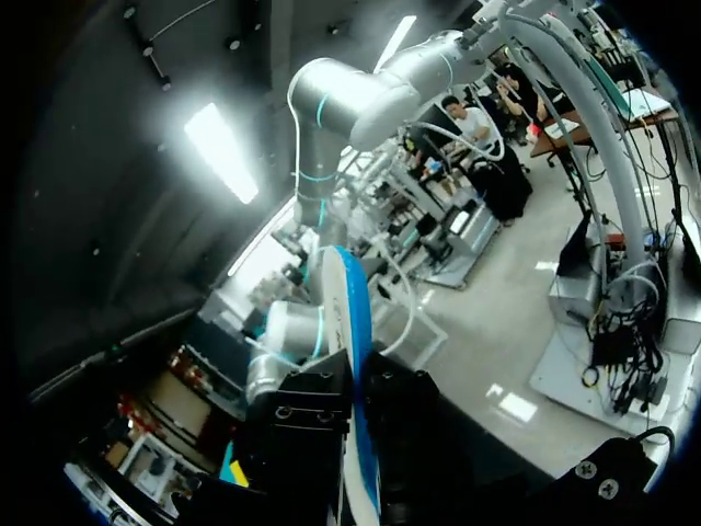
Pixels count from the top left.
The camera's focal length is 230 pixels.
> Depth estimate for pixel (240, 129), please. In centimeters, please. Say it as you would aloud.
two hundred twelve centimetres
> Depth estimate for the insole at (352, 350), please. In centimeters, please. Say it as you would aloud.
ten centimetres
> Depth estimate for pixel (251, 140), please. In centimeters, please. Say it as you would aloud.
two hundred forty-six centimetres
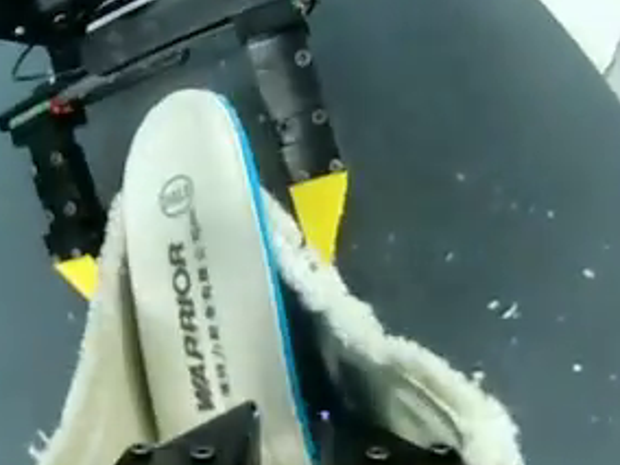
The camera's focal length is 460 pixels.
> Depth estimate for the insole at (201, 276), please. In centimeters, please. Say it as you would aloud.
thirteen centimetres
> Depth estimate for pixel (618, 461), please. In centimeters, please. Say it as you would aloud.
fourteen centimetres
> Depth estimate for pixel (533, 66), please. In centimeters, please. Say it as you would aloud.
twenty centimetres
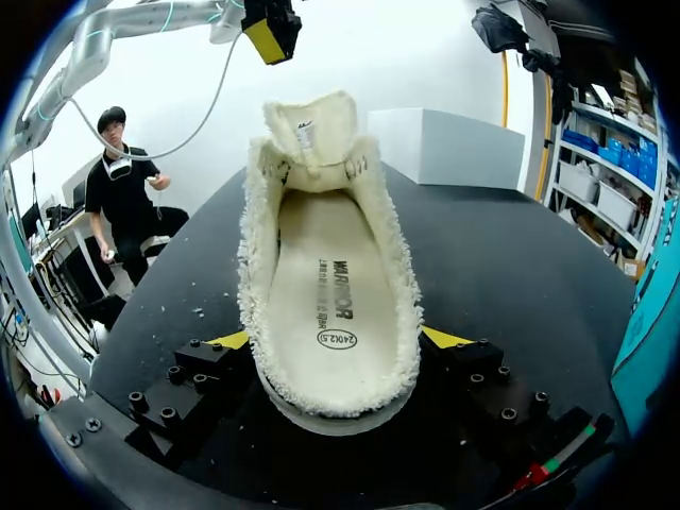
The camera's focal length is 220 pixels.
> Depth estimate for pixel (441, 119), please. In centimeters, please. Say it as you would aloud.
thirty-one centimetres
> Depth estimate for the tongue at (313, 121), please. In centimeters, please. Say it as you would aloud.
fifteen centimetres
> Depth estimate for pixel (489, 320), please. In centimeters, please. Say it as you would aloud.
thirteen centimetres
